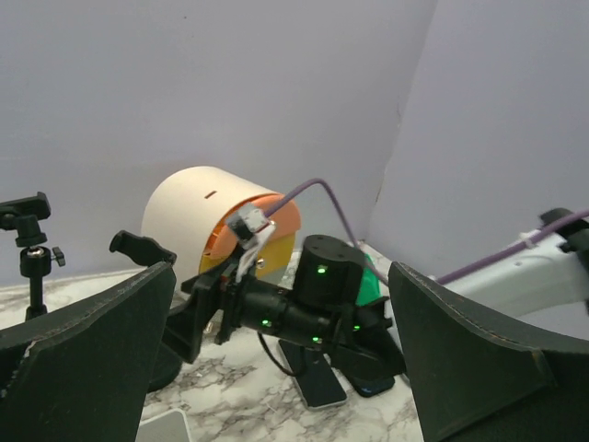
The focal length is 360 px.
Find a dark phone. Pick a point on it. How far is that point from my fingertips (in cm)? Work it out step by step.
Where the fingertips would meet: pixel (281, 271), depth ≈ 14.9 cm
Dark phone: pixel (366, 389), depth ≈ 57.7 cm
Forward = object depth - fingertip depth = 57.7 - 14.9 = 42.8 cm
Right of the fingertips ≈ 11.8 cm
Down from the fingertips ≈ 24.4 cm
Straight-line distance = √(forward² + right² + down²) = √(42.8² + 11.8² + 24.4²) = 50.7 cm
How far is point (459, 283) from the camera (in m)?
0.348
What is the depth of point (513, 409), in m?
0.066
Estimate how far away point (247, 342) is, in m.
0.633
